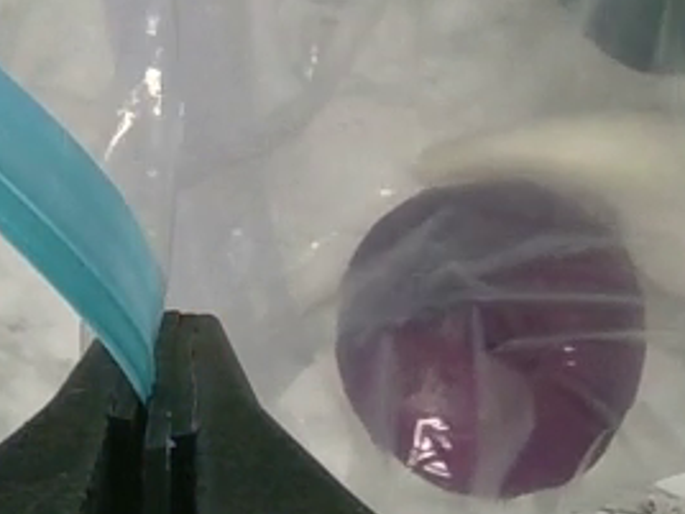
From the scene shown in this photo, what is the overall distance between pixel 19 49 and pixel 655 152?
25.3 centimetres

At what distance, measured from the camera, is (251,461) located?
0.092 meters

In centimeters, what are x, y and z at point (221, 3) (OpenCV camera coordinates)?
(-4.2, -8.6, 37.2)

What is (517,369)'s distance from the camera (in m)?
0.289

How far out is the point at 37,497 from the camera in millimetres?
82

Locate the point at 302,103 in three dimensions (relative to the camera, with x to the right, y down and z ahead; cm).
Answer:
(-1.4, -5.0, 35.8)

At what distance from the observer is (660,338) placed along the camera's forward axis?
309mm

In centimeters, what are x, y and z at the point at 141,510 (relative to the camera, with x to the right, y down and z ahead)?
(-1.5, 1.9, 8.2)

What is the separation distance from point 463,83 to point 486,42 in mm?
13

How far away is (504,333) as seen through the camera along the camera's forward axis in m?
0.292

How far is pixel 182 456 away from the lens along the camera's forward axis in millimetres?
93

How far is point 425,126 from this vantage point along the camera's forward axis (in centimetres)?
33.5

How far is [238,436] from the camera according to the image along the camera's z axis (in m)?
0.098

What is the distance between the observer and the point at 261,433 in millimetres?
99
